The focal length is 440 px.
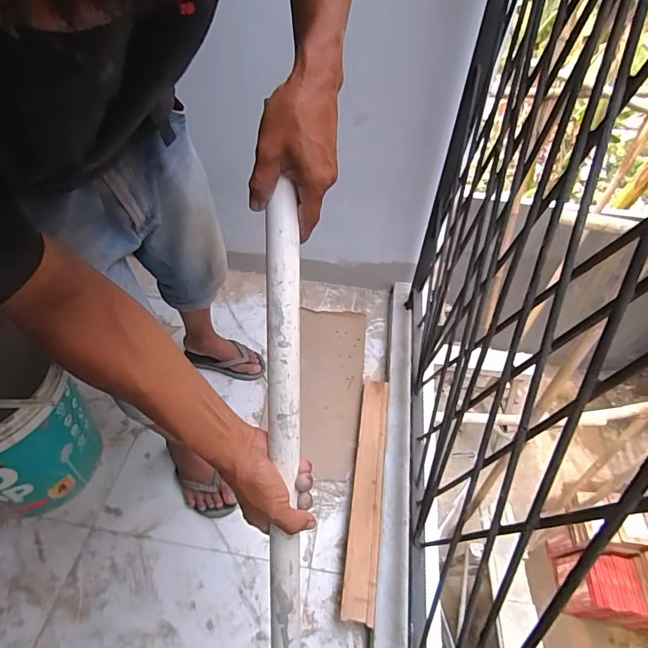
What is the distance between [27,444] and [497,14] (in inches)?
45.67

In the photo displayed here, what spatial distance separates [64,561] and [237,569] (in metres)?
0.361

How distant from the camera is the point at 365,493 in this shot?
101.4 cm

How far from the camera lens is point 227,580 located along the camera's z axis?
2.988 ft

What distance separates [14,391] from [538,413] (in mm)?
2390

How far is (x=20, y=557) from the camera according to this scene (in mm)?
919

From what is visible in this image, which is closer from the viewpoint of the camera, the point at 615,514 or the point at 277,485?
the point at 615,514

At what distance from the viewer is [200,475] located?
999 millimetres

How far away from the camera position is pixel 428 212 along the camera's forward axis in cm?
120.1

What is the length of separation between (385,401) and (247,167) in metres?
0.725

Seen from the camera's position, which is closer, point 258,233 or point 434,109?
point 434,109

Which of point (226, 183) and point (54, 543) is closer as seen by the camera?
point (54, 543)

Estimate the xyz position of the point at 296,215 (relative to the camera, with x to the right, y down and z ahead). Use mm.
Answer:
(-25, -102, 412)

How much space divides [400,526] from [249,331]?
70.7 cm

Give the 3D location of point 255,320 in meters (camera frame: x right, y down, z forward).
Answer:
(-0.216, -0.010, 1.382)

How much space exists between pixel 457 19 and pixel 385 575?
117.6 centimetres

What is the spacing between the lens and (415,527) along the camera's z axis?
861 millimetres

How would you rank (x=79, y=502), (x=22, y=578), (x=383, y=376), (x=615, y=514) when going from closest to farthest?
(x=615, y=514) → (x=22, y=578) → (x=79, y=502) → (x=383, y=376)

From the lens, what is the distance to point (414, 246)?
50.91 inches

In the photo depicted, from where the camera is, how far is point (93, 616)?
0.859 meters

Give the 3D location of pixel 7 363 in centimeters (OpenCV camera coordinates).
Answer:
(-76.2, 9.4, 105.9)

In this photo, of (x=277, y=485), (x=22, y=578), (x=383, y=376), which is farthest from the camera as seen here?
(x=383, y=376)

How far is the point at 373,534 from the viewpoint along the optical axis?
37.46 inches
